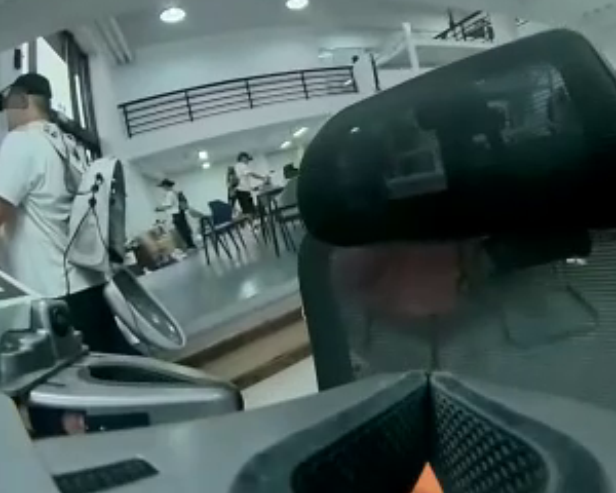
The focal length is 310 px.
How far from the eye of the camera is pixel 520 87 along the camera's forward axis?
0.589ft

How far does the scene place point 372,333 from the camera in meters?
0.392

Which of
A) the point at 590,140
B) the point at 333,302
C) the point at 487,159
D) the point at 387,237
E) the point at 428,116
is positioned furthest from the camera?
the point at 333,302

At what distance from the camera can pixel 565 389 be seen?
219mm

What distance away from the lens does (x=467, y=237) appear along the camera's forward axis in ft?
0.902

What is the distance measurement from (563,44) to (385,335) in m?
0.365

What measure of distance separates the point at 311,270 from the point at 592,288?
0.345m

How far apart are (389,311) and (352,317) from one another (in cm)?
5.5

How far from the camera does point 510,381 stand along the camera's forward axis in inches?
10.66

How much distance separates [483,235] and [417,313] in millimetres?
131

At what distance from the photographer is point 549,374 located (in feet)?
0.766

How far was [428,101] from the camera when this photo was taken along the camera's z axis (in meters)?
0.262

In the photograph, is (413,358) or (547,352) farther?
(413,358)

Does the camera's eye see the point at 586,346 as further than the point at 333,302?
No

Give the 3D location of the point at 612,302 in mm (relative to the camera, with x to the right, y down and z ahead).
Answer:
(250, 56, 176)

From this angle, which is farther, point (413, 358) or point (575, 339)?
point (413, 358)

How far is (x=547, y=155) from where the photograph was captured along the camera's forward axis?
0.565 ft

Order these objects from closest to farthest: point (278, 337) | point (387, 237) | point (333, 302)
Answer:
point (387, 237) < point (333, 302) < point (278, 337)

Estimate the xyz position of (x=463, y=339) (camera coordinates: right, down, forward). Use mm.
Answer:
(167, 110, 312)

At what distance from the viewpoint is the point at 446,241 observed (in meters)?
0.300

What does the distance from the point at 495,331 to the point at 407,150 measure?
0.213 metres

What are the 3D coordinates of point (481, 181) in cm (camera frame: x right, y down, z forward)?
(14.2, -5.5, 22.6)

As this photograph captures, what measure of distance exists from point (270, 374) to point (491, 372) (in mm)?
1743
